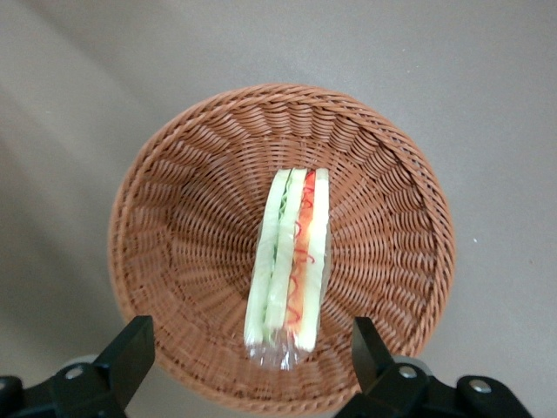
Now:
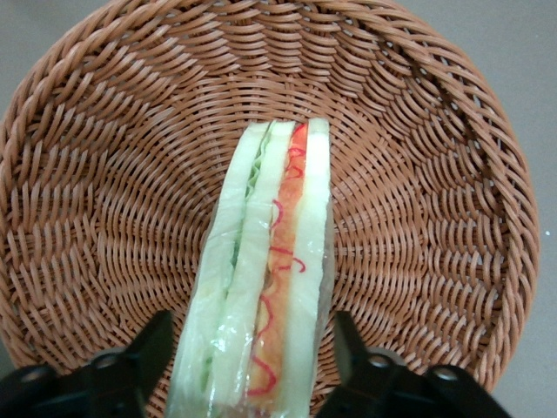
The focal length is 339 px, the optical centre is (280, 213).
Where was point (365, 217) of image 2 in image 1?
[352, 229]
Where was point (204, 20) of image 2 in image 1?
[253, 111]
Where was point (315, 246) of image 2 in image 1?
[320, 249]
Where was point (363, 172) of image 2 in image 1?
[350, 200]
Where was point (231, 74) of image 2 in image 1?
[265, 136]
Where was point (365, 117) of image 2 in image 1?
[352, 164]
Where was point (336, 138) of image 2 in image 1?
[333, 178]
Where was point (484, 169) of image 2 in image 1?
[422, 203]
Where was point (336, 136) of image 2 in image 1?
[333, 177]
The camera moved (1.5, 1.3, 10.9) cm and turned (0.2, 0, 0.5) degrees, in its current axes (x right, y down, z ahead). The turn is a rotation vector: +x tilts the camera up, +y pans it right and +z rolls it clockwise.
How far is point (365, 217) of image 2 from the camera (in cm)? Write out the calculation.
Match in image 1: (352, 229)
Lens distortion: small
Without the rotation = (352, 229) rotated by (-0.2, 0, -0.5) degrees = (352, 230)
Shift in x = 352 - 365 = -13 px
Pixels from centre = 352 - 280 = 72 px
Depth = (focal length * move right - pixels from centre * move ahead) / shift = (339 * 1.5 - 72 * 10.9) / (-13) = (508.5 - 784.8) / (-13) = -276.3 / (-13) = 21.3 cm
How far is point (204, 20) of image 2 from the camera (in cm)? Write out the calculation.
Match in image 1: (253, 111)
Lens distortion: small
Without the rotation = (253, 111) rotated by (-0.2, 0, -0.5) degrees = (252, 113)
Shift in y = 113 - 20 = 93 px
Pixels from centre = 113 - 213 = -100 px
Depth = (focal length * move down - pixels from centre * move ahead) / shift = (339 * 1.3 - (-100) * 10.9) / 93 = (440.7 - (-1090)) / 93 = 1530.7 / 93 = 16.5 cm
